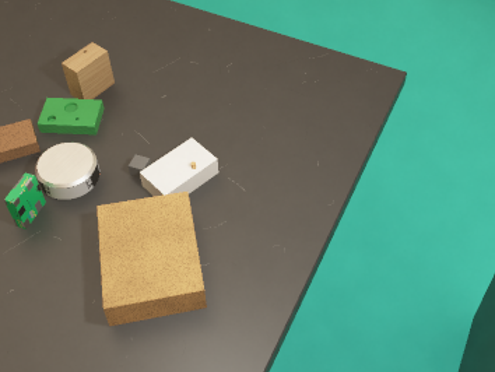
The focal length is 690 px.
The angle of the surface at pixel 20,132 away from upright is 90 deg.
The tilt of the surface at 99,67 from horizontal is 89 deg.
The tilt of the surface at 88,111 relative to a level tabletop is 1 deg.
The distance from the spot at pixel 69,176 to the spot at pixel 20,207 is 79 mm.
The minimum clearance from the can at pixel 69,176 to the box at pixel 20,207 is 9 mm.
